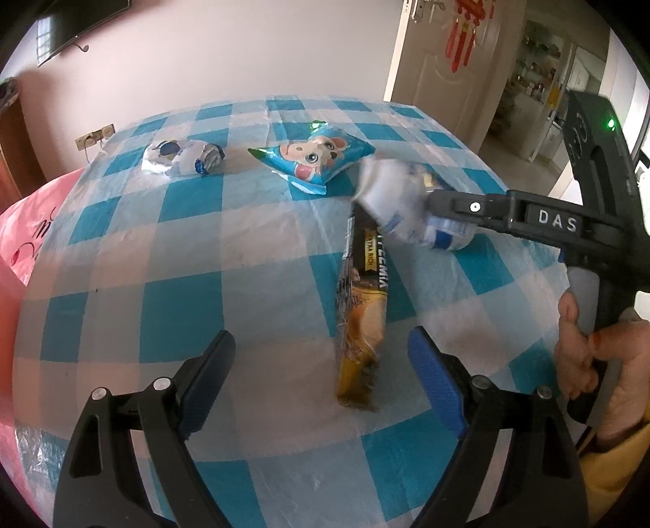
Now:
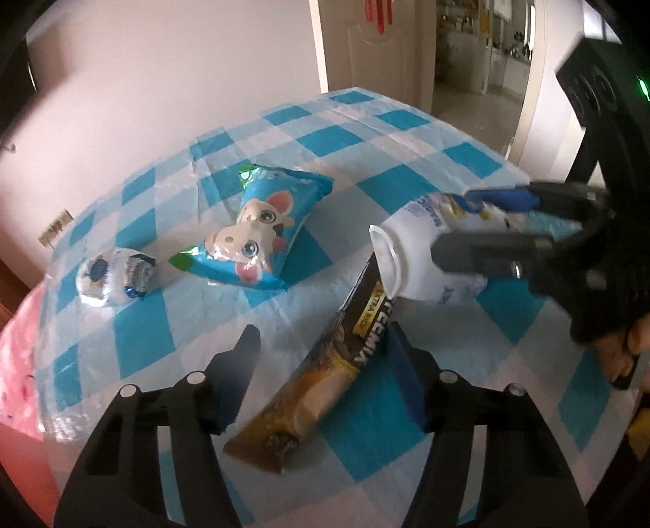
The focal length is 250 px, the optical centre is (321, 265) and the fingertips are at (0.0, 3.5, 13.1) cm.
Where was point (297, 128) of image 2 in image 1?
[357, 116]
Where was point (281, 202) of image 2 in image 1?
[339, 143]
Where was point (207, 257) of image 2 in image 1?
[277, 156]
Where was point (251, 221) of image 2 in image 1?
[318, 144]
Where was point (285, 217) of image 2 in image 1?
[339, 151]
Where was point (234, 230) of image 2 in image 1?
[304, 145]
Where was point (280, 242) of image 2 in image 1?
[331, 163]
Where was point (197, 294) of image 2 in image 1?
[252, 183]
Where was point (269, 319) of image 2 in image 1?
[303, 210]
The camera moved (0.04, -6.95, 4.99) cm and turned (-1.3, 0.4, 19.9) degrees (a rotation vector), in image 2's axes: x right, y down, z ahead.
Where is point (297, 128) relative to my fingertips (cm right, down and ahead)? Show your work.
In image 1: (357, 116)
Lens distortion: too large to triangulate
Depth by eye ≈ 27.1 cm
Right of the camera ≈ -2.9 cm
Down from the camera ≈ -16.6 cm
Offset = (right, down, depth) - fingertips = (-2.9, -16.6, 27.1) - (0.0, 3.5, 13.1) = (-2.9, -20.1, 14.0) cm
Between the fingers? no
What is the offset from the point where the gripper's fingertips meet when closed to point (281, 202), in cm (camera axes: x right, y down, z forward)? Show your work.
In image 1: (339, 143)
Lens distortion: too large to triangulate
Depth by eye ≈ 13.9 cm
Right of the camera = (x - centre x) · depth / focal length = (281 - 321) · 13.9 / 250 = -2.2 cm
Down from the camera = (y - centre y) · depth / focal length = (202 - 265) · 13.9 / 250 = -3.5 cm
Offset = (right, down, depth) - fingertips = (-2.2, -3.5, 13.9) - (0.0, 3.5, 13.1) = (-2.2, -7.0, 0.8) cm
Between the fingers? no
